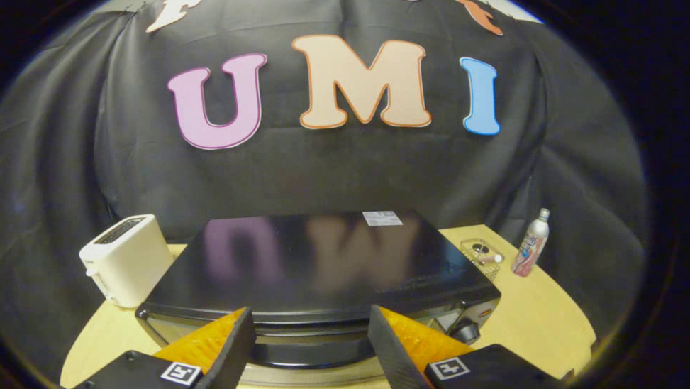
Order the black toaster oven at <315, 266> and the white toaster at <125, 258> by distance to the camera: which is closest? Going with the black toaster oven.
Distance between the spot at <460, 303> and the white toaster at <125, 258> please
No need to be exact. Somewhere around 52 cm.
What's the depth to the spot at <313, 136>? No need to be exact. Its depth is about 58 cm.
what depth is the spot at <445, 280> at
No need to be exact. 18 cm or so.
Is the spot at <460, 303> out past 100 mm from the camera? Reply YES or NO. YES
